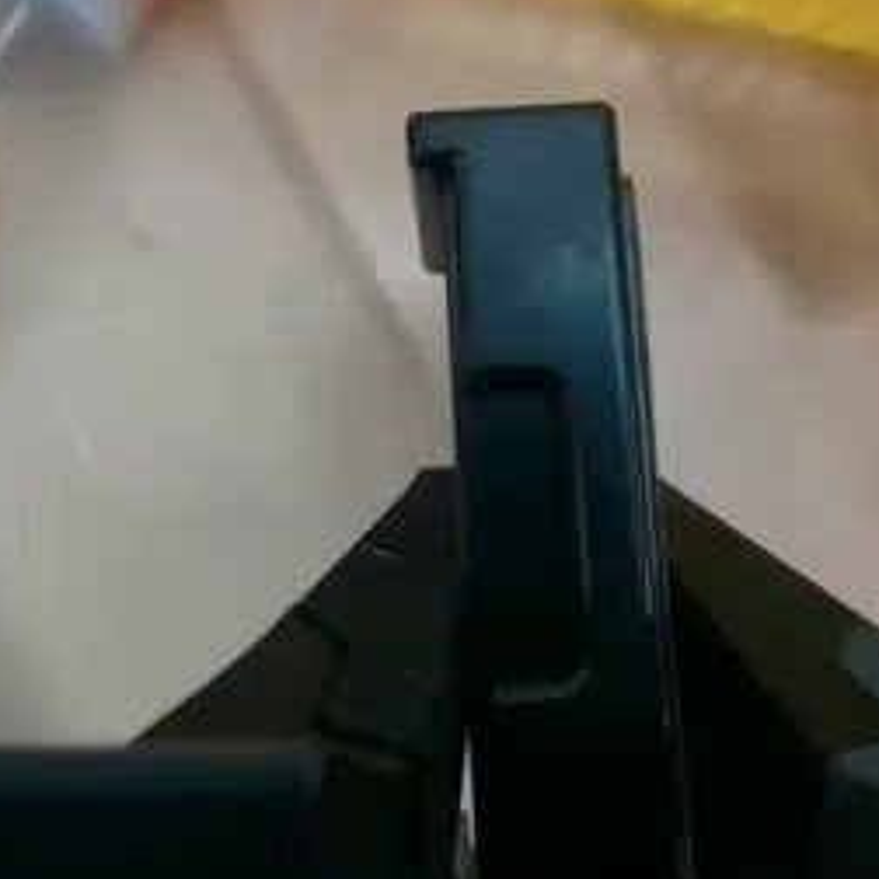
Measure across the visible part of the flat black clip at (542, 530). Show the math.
Actual span: about 1.3 cm
Edges: (459, 538), (660, 519)
Apparent span = sqrt((660 - 459)^2 + (538 - 519)^2) = 202 px
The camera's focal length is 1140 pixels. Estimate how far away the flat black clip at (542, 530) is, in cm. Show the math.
Distance = focal length * actual span / apparent span = 1140 * 1.3 / 202 = 7.3 cm
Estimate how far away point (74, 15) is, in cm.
12.5
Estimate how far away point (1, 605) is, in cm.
13.4
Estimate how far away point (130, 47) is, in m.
0.140
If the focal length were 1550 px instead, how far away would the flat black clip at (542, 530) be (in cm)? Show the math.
Distance = focal length * actual span / apparent span = 1550 * 1.3 / 202 = 10.0 cm
